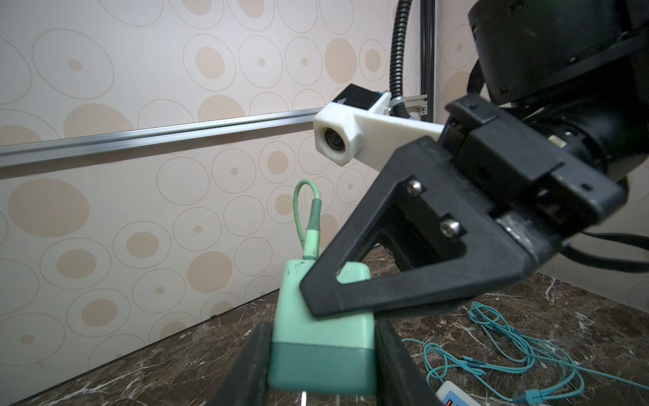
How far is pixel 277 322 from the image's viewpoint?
0.295 ft

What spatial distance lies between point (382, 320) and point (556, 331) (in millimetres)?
543

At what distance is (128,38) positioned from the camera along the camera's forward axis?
431 mm

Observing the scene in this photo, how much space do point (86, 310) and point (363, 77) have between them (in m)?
0.86

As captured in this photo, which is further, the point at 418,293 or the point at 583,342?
the point at 583,342

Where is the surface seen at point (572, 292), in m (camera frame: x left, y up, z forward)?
(-0.536, -0.180, 0.484)

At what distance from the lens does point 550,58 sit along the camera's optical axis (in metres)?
0.11

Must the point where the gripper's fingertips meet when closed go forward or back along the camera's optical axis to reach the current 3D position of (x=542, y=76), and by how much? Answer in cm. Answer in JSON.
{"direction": "forward", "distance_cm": 2.2}

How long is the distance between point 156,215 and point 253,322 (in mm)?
318

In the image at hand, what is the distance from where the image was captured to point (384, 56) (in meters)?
0.70

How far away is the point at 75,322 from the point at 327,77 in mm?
785

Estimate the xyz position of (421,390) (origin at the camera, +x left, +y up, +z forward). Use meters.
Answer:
(-0.027, -0.047, 0.061)

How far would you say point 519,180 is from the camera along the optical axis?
82mm

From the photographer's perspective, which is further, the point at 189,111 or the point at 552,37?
the point at 189,111

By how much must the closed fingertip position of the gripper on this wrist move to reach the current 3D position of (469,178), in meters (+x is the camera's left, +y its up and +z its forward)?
(-0.064, 0.060, 0.003)

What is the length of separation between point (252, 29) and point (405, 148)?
578 mm

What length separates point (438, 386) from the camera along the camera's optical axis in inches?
14.00

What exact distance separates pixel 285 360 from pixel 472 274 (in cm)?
7.2

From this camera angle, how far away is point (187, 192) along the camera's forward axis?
1.733 feet

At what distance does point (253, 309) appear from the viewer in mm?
574

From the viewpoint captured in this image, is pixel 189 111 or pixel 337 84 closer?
pixel 189 111

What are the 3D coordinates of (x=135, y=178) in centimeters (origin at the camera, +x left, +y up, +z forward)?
(39.2, 4.7, 47.8)

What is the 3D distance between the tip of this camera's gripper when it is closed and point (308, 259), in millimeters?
28

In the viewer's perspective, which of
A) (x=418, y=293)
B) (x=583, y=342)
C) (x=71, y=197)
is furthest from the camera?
(x=71, y=197)

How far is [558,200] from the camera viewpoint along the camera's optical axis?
0.258ft

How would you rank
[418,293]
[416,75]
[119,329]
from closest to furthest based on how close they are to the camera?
[418,293]
[119,329]
[416,75]

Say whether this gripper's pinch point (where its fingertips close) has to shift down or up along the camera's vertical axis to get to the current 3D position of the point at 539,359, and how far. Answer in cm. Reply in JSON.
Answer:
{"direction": "down", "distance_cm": 19.0}
